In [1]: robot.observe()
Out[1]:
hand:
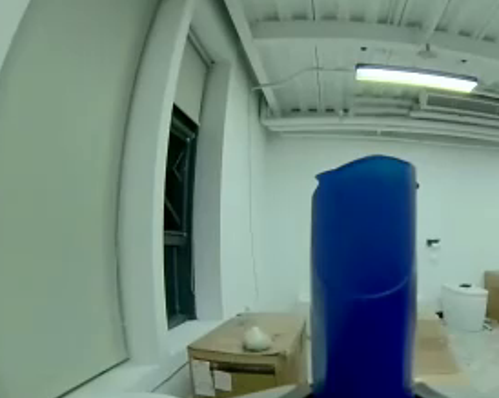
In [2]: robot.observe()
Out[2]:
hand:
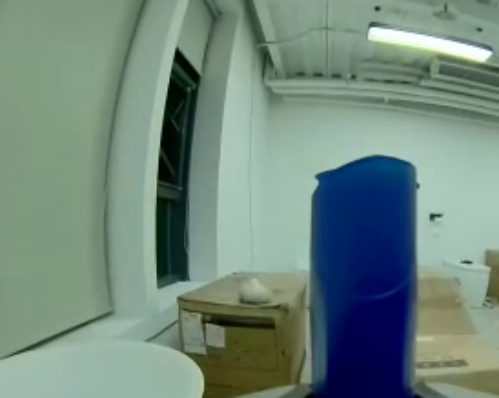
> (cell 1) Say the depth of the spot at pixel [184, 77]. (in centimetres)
The spot at pixel [184, 77] sits 210 cm from the camera.
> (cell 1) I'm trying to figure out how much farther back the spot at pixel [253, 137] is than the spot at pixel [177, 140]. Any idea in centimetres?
The depth offset of the spot at pixel [253, 137] relative to the spot at pixel [177, 140] is 84 cm.
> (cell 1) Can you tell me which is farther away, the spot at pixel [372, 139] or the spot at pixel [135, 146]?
Of the spot at pixel [372, 139] and the spot at pixel [135, 146], the one farther from the camera is the spot at pixel [372, 139].
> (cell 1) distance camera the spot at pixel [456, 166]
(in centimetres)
Judging by eye, the spot at pixel [456, 166] is 294 cm from the camera.
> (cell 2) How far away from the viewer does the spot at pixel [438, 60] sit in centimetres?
In camera coordinates, the spot at pixel [438, 60] has a depth of 232 cm.
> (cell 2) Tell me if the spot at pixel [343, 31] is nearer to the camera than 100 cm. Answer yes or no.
no
